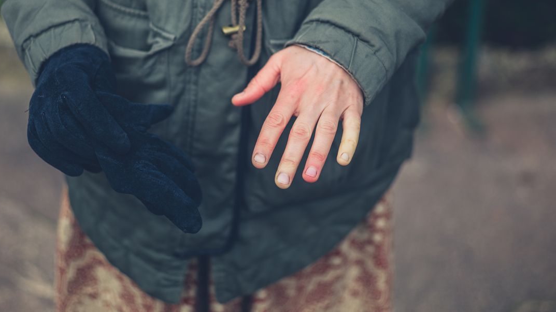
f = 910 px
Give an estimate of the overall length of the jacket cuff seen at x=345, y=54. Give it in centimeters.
about 11.4 cm
